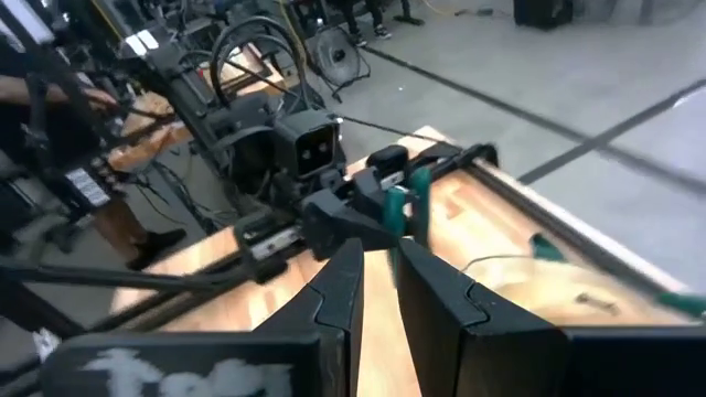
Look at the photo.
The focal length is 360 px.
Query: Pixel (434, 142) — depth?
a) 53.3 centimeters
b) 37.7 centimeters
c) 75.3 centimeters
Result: c)
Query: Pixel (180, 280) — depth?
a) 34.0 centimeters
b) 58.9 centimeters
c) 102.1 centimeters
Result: b)
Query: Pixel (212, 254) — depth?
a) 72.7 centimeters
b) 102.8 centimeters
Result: a)
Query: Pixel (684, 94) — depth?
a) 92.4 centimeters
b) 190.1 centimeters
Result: b)
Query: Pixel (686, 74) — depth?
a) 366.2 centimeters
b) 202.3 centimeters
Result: b)
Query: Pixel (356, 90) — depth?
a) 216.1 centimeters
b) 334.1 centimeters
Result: b)
